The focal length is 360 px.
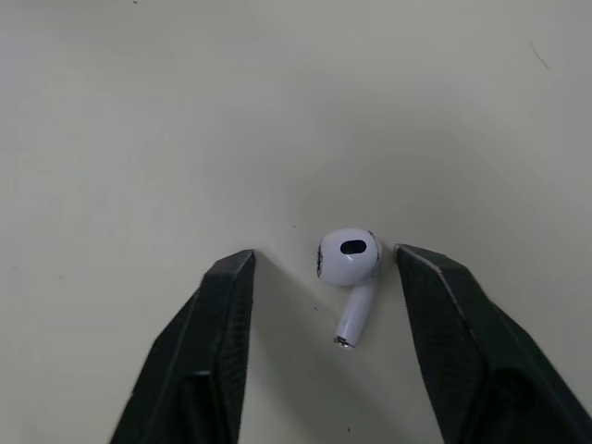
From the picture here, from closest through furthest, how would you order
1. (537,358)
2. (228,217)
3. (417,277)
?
(537,358)
(417,277)
(228,217)

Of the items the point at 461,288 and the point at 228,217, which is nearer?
the point at 461,288

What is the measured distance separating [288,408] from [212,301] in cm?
4.4

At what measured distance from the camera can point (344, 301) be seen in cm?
10.0

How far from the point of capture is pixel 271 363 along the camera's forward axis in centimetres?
9.8

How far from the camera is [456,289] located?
70 mm

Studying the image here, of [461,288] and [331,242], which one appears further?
[331,242]

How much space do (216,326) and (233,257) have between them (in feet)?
0.10

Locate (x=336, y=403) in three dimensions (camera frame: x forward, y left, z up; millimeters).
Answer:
(96, -11, -47)

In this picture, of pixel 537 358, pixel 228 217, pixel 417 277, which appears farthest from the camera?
pixel 228 217

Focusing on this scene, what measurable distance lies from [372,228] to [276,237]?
0.03 meters

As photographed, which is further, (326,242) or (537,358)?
(326,242)

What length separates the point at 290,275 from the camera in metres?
0.10

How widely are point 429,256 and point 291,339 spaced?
43mm

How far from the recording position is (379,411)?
0.10 meters

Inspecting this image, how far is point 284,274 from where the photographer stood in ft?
0.33

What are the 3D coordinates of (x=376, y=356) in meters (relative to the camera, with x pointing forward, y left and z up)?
(0.097, -0.022, -0.035)

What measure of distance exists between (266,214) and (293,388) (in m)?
0.05

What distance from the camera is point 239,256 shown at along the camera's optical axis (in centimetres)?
9.6

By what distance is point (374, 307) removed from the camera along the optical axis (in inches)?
3.89

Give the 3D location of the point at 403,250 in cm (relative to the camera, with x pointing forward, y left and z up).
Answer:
(9.6, -2.9, -0.7)

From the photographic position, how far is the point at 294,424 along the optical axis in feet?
0.31
